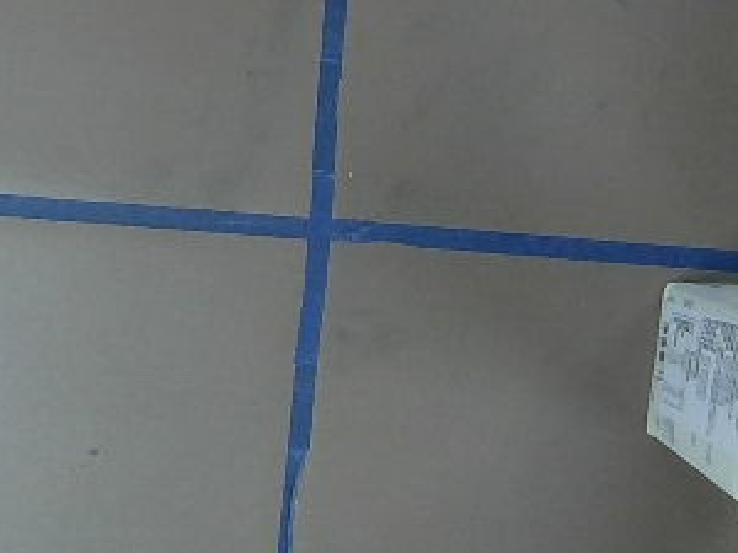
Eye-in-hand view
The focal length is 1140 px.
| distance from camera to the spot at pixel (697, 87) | 52.8 cm |
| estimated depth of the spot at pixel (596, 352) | 54.0 cm |
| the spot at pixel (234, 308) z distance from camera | 52.1 cm |
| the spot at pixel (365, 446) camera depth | 53.6 cm |
